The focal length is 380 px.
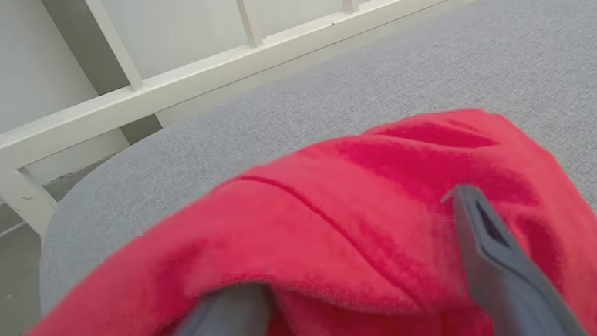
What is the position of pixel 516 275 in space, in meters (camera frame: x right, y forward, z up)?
(0.044, 0.070, -0.022)

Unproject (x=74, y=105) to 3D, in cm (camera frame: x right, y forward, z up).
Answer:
(-31.0, 58.3, 8.8)

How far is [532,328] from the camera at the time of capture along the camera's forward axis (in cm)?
6.0

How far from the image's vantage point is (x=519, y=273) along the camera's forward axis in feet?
0.23

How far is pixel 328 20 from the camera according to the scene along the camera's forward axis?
0.64m

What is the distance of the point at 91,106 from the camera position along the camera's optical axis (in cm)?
57.9

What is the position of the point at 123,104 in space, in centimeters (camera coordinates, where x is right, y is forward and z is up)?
(-24.3, 57.8, 9.0)

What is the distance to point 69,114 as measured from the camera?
574 mm

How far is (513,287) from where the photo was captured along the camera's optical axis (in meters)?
0.07

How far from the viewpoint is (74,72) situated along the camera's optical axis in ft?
1.77

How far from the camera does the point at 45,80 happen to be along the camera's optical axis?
1.795 ft

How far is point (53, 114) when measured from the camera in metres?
0.57
